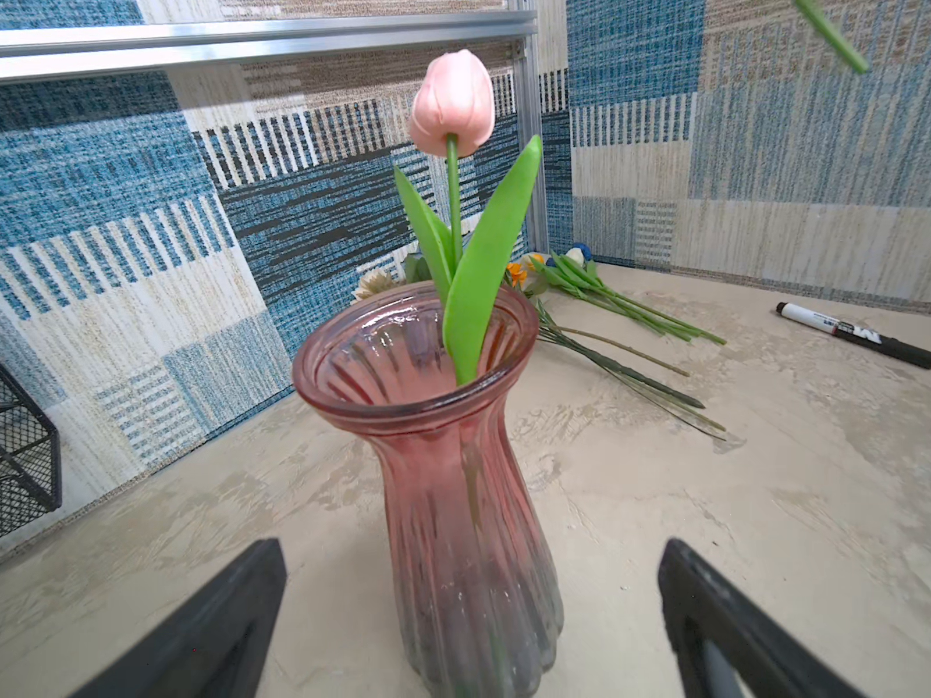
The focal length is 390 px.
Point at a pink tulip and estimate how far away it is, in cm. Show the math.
Location: (451, 107)
Edge pixels: (417, 93), (494, 114)
Size in the image = sqrt((494 - 417)**2 + (114 - 93)**2) = 80 px
Real size ~ 3.3 cm
Depth = focal length * real size / size in the image = 390 * 3.3 / 80 = 16.1 cm
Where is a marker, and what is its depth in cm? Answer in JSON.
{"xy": [832, 326], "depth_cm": 44.7}
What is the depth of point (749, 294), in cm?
55.7
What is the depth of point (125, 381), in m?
0.43
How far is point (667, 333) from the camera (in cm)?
51.1
